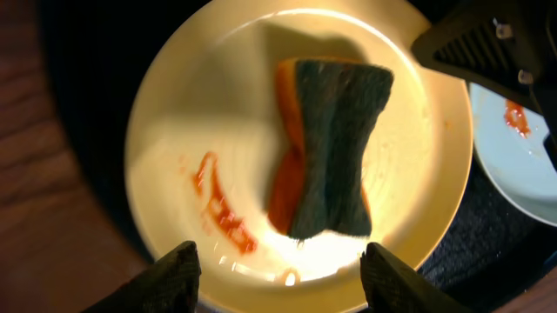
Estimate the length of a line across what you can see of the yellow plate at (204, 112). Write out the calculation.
Actual span ≈ 18.5 cm
Edge pixels: (126, 156), (470, 156)
Span in pixels = 470 − 126 = 344 px
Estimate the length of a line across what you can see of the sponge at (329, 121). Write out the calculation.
Actual span ≈ 8.4 cm
Edge pixels: (317, 233), (336, 59)
Span in pixels = √((336 − 317)² + (233 − 59)²) = 175 px
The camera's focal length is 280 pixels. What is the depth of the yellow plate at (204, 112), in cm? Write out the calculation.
Distance from the camera = focal length × actual span ÷ span in pixels = 280 × 18.5 ÷ 344 = 15.1 cm
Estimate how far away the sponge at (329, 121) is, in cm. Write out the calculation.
Distance from the camera = focal length × actual span ÷ span in pixels = 280 × 8.4 ÷ 175 = 13.4 cm
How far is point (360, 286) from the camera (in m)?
0.178
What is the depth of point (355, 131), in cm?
13.1
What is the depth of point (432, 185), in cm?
17.8
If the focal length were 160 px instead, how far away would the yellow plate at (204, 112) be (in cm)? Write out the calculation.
Distance from the camera = focal length × actual span ÷ span in pixels = 160 × 18.5 ÷ 344 = 8.6 cm
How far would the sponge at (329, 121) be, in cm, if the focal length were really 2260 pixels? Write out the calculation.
Distance from the camera = focal length × actual span ÷ span in pixels = 2260 × 8.4 ÷ 175 = 108.5 cm
